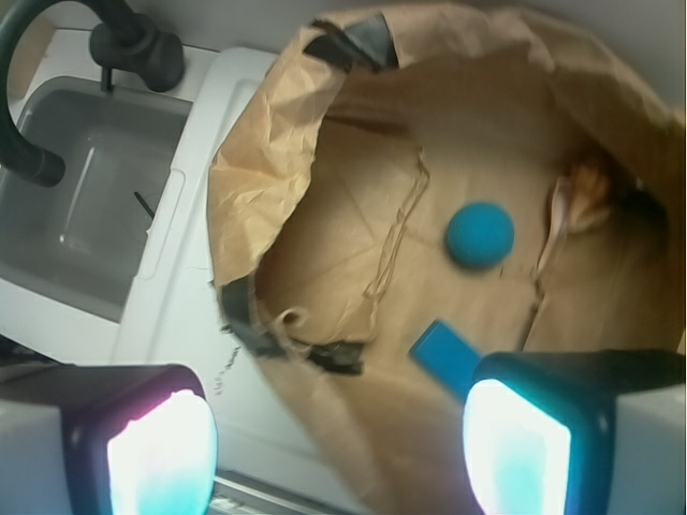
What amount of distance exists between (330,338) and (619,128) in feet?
0.649

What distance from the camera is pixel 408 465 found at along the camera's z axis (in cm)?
17.0

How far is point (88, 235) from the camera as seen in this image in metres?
0.345

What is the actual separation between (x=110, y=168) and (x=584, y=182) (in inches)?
16.18

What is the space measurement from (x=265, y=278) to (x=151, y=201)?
0.598 feet

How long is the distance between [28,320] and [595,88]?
1.373ft

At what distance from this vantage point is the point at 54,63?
1.009 feet

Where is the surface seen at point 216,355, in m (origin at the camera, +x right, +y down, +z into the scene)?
(-0.076, 0.064, 0.244)

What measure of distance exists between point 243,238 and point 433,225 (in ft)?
0.513

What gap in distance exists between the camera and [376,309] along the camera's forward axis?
24.0 cm

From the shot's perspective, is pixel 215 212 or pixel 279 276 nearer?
pixel 215 212

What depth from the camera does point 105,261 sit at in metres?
0.341

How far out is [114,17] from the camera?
0.217 metres

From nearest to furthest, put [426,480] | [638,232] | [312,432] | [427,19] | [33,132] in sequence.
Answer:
[312,432] < [427,19] < [426,480] < [638,232] < [33,132]

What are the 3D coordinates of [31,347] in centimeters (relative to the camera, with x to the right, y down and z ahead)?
(-24.5, 7.0, 27.5)

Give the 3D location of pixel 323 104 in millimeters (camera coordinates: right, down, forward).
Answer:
(-1, -64, 143)

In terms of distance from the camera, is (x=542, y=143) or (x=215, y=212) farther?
(x=542, y=143)

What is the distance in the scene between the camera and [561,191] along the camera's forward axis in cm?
22.4

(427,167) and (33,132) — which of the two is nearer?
(427,167)

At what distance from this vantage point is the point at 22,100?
0.310 meters

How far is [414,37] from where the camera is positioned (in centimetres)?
14.5

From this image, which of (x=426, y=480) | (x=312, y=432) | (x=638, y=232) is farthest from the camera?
(x=638, y=232)

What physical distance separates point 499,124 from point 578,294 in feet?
0.412
